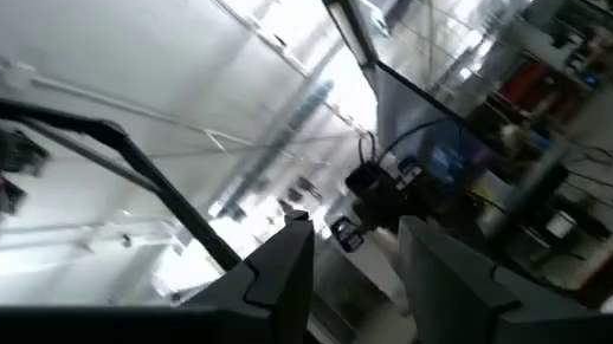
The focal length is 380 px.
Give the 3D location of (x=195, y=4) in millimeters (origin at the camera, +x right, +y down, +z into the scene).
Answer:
(-709, -1081, 2466)

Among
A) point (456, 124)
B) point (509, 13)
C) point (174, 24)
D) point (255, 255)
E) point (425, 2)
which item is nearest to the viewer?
point (255, 255)

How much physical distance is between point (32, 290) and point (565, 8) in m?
6.379

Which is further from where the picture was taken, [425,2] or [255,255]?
[425,2]

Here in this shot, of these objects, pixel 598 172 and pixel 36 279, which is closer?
pixel 36 279

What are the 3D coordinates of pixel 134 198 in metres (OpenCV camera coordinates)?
(-1.485, 0.224, 3.375)

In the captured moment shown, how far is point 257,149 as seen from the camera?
4.066 meters

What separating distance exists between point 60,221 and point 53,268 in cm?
53.7

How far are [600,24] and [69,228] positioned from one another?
5.911 meters

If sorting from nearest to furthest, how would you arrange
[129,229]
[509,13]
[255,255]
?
1. [255,255]
2. [129,229]
3. [509,13]

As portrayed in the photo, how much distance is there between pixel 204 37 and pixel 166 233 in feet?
6.967

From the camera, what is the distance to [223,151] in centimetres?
384.5

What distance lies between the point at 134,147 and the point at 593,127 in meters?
5.972

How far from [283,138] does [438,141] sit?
2.994 m

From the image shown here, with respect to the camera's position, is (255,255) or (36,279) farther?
(36,279)

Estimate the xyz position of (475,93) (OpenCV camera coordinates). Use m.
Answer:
(2.419, -1.120, 5.375)

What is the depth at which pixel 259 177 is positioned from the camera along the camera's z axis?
4166mm

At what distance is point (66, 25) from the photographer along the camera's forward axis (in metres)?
1.987

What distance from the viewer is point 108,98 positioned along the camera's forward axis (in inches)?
96.95

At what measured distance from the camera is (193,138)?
3367mm

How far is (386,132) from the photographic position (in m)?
1.496

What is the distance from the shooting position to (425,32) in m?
4.706

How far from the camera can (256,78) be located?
3.430 m
